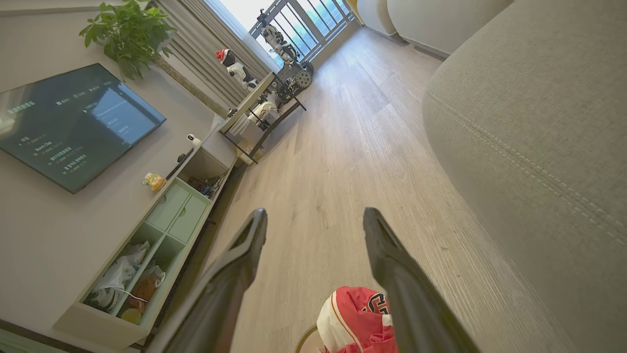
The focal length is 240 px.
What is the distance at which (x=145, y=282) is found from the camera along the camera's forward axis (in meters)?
1.423

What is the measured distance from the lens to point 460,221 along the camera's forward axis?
0.587m

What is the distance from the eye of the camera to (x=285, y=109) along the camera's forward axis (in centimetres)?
326.2

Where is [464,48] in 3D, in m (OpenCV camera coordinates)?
(0.245, -0.205, 0.385)

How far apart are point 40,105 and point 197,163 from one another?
1.158 metres

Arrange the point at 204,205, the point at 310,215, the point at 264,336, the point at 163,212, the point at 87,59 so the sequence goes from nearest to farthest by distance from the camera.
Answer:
the point at 264,336 < the point at 310,215 < the point at 163,212 < the point at 204,205 < the point at 87,59

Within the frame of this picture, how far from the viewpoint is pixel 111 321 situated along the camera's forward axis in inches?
46.11

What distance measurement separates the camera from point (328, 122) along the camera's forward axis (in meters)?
1.702

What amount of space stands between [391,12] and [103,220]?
2.235 m

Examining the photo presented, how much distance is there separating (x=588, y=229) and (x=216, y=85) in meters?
4.024

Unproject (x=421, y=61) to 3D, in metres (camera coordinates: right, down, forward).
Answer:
(0.579, -0.615, 1.289)

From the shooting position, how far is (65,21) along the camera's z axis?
7.707ft

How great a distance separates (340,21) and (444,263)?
3.667 metres

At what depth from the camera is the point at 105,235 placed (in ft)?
5.187

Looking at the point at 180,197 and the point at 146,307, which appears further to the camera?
the point at 180,197

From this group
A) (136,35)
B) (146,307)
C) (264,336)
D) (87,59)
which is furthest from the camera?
(136,35)

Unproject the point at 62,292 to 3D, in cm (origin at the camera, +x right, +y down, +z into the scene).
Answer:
(-134.5, 62.7, 124.6)

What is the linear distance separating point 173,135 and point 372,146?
7.359 feet

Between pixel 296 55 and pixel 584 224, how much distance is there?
3355mm

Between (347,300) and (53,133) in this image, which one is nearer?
(347,300)

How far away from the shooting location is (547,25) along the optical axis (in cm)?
26.5

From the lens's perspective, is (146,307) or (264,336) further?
(146,307)

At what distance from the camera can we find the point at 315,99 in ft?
7.900
